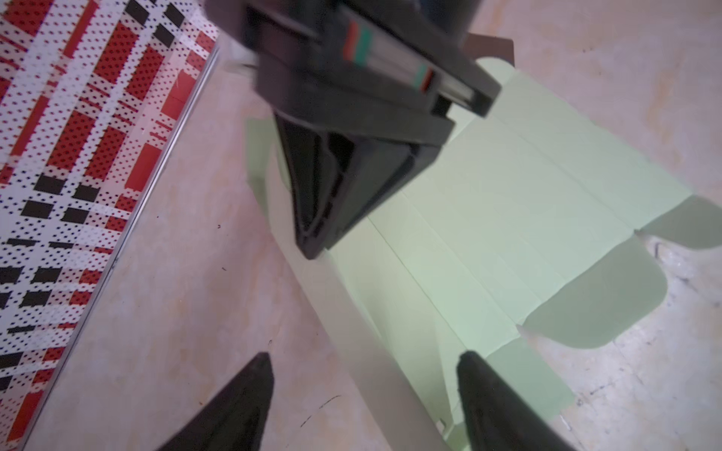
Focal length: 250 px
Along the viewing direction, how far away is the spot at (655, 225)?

Roughly 7.2 in from the viewpoint.

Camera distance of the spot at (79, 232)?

That's 13.7 in.

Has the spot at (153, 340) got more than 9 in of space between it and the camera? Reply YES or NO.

YES

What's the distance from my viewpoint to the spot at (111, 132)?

About 13.4 in from the camera.

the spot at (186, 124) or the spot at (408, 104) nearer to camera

The closer one is the spot at (408, 104).

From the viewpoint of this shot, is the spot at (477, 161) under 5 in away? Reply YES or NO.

NO

